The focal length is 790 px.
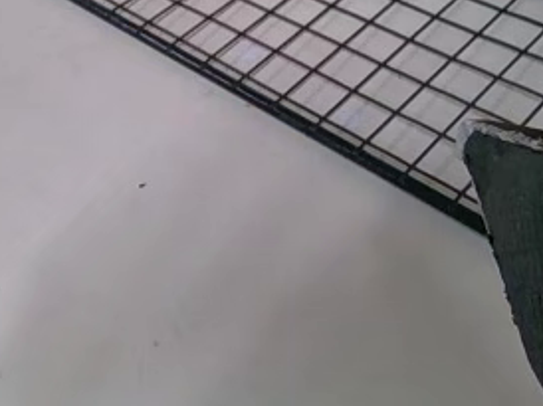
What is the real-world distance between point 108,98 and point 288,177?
0.177 ft

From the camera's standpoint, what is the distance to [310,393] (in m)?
0.152

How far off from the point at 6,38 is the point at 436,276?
0.448ft

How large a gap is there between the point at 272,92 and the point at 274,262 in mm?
50

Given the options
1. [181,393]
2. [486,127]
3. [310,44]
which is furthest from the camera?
[310,44]

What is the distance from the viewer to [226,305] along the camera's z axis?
0.164 metres

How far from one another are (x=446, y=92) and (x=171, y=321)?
88 millimetres

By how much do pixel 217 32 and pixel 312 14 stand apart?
0.087 ft

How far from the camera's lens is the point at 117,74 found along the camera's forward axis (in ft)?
0.679

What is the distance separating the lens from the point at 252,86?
0.660 feet

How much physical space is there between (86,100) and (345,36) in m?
0.071

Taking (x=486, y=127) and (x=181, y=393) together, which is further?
(x=181, y=393)

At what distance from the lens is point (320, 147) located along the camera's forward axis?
0.617 ft

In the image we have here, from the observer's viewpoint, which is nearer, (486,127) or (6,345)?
(486,127)

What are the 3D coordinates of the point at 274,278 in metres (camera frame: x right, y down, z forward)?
(0.000, 0.015, 0.167)

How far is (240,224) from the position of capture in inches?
6.91

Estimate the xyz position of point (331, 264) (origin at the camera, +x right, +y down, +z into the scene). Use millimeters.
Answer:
(12, 12, 168)

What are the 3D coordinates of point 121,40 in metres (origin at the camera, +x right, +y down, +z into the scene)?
(-0.042, -0.046, 0.215)

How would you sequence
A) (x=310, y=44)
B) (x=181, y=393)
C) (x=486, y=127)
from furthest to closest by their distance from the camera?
(x=310, y=44) > (x=181, y=393) > (x=486, y=127)

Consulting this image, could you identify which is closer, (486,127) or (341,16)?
(486,127)

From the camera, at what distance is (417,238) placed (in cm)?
17.1

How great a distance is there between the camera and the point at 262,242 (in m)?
0.172

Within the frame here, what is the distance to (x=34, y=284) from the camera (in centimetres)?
16.8
